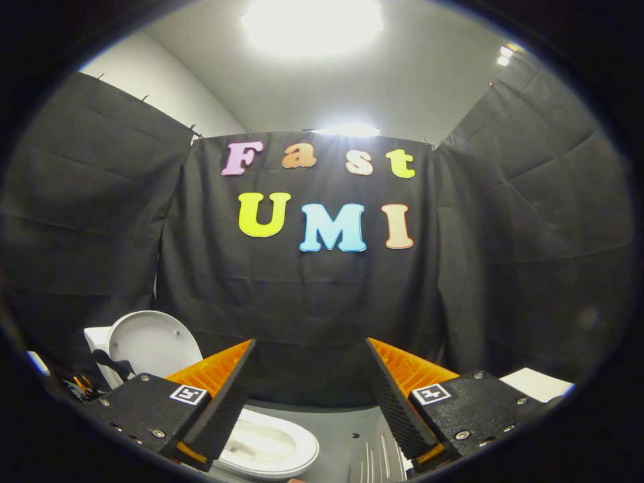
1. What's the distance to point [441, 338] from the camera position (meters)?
It's 0.871 meters away.
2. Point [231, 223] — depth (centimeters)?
Roughly 121.3 centimeters.
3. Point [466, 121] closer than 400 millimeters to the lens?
no
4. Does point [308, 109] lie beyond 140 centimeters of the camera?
yes
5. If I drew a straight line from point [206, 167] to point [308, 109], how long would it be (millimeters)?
~2024 millimeters
